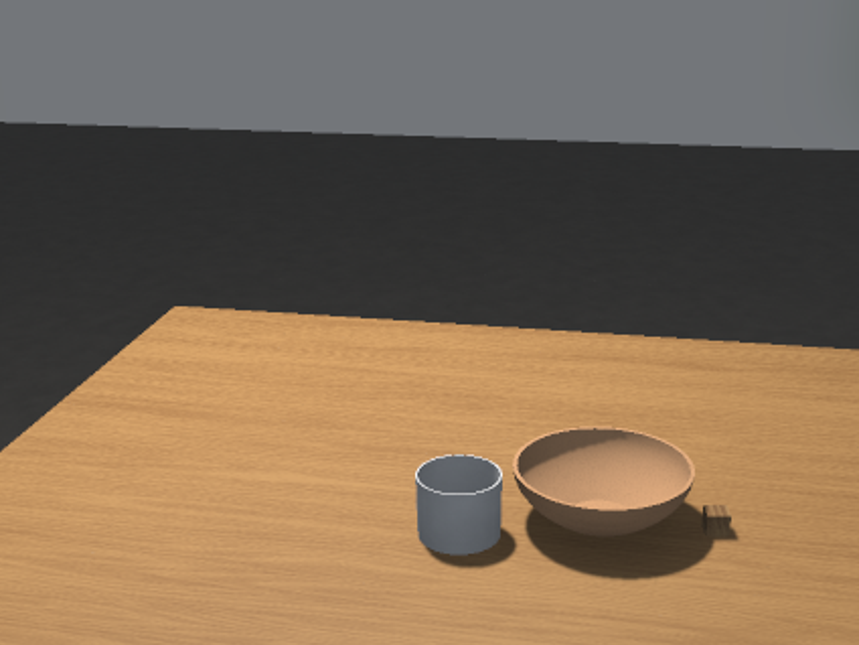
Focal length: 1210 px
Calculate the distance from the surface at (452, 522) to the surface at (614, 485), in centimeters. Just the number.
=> 15.0
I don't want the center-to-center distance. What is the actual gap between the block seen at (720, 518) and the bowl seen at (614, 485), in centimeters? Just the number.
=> 1.8
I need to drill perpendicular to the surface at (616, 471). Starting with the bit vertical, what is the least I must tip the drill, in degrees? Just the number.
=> 42
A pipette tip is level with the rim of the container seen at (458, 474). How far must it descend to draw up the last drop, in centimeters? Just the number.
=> 4.1
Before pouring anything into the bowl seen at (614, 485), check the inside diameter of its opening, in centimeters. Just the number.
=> 12.5
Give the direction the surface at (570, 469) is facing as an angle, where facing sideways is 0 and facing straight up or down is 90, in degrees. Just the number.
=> 47
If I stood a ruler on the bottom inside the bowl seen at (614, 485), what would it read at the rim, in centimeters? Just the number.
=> 4.3
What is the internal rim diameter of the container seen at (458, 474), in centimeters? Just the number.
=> 5.9
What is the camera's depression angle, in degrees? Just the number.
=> 21
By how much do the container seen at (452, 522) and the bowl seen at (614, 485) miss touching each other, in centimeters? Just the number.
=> 1.0
